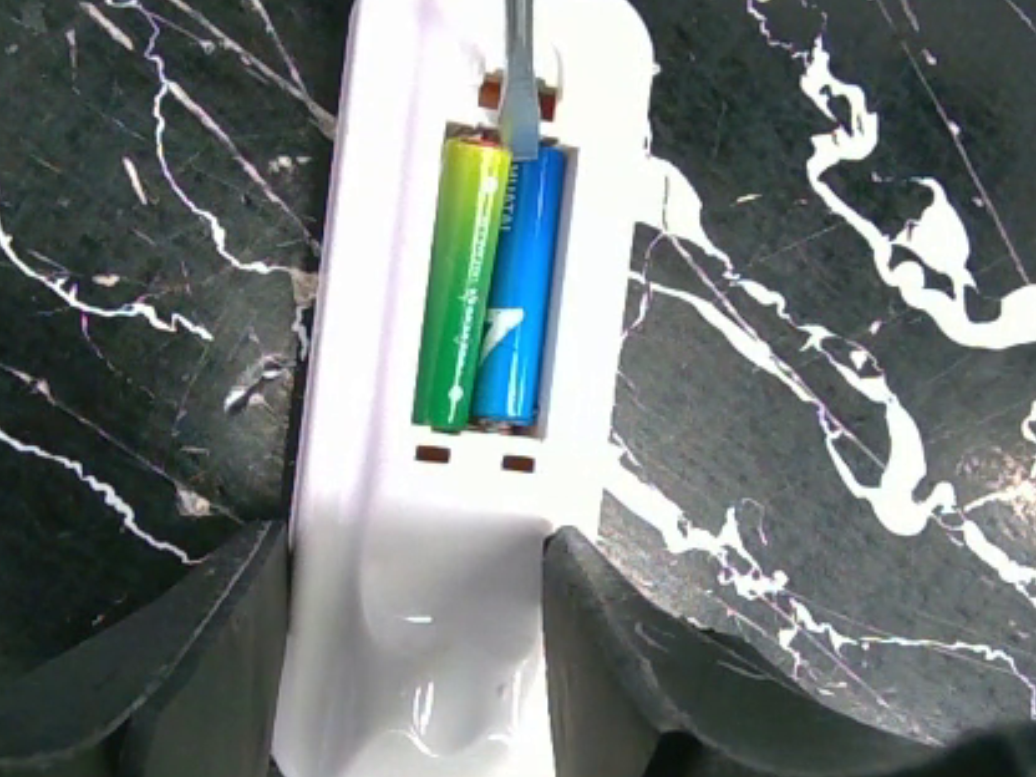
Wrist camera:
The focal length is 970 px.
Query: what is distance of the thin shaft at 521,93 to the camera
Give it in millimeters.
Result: The thin shaft at 521,93 sits about 141 millimeters away.
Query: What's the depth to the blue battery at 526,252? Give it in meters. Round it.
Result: Maybe 0.15 meters.
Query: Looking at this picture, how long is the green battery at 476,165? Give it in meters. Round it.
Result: I'd guess 0.04 meters.
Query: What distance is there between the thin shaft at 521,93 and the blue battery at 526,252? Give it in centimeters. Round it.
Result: approx 2 centimeters
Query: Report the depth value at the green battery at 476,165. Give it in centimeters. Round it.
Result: Depth: 14 centimeters.
